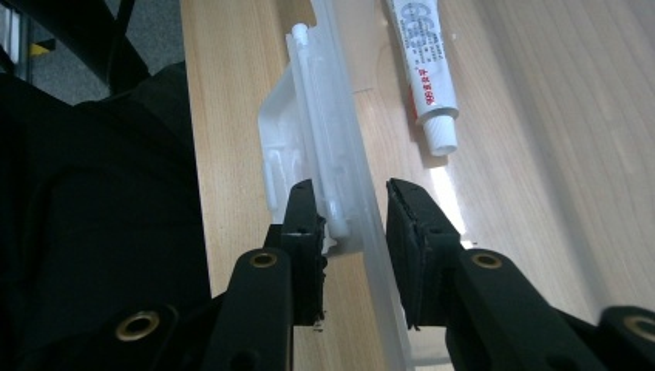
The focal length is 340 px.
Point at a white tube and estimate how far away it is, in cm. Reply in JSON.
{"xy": [422, 76], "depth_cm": 16.8}
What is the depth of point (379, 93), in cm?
19.3
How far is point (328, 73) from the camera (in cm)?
8.0
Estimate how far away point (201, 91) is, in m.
0.209
